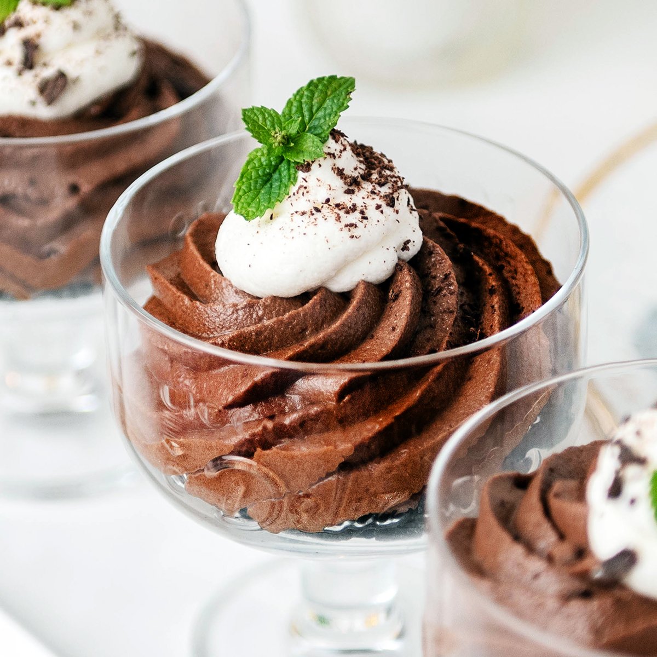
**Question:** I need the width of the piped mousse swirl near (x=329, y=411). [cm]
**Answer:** 7.6 cm

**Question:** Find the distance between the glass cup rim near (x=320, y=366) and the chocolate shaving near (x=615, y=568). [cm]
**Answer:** 5.6 cm

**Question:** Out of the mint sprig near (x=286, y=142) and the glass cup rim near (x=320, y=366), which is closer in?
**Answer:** the glass cup rim

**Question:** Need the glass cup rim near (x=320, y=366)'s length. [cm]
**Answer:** 8.1 cm

